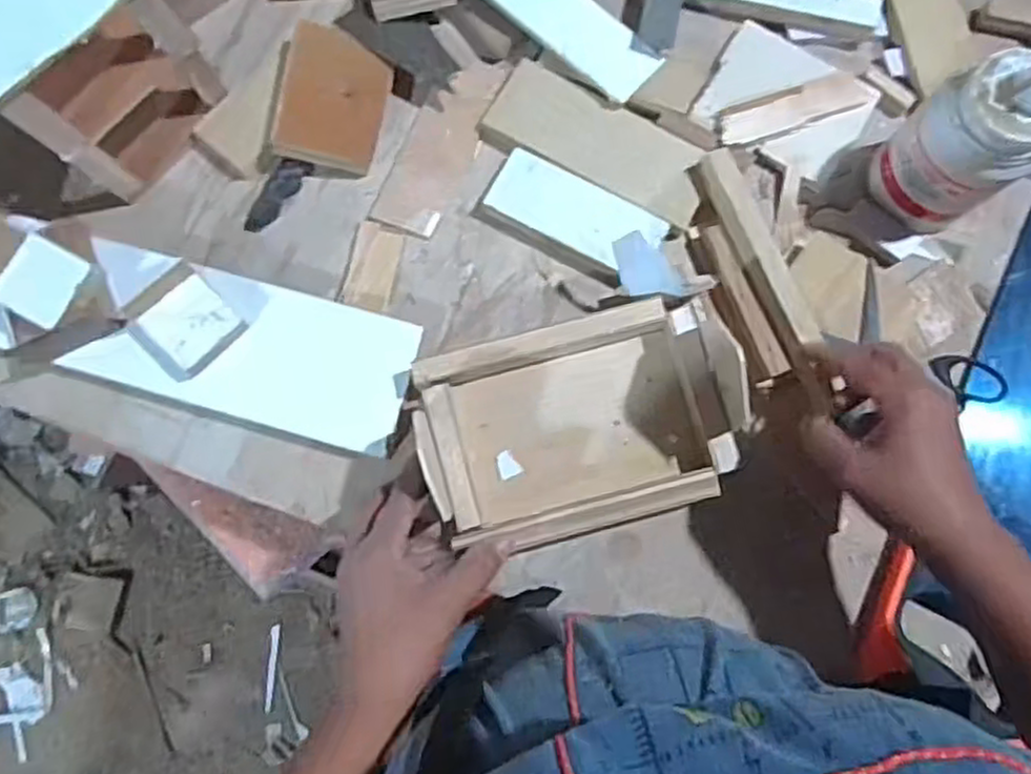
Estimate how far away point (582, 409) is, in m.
0.50
